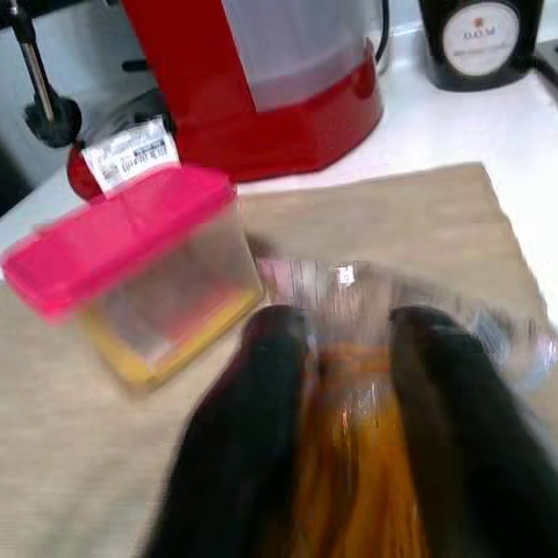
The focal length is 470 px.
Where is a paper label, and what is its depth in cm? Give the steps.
Pixel: (144, 148)
Edges: (90, 171), (172, 138)
Size in pixels = sqrt((172 - 90)^2 + (171 - 138)^2) = 88 px
True size: about 6.4 cm
Distance = focal length * true size / size in pixels = 470 * 6.4 / 88 = 34.2 cm
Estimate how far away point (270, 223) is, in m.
0.309
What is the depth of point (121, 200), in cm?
21.4
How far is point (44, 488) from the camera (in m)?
0.181
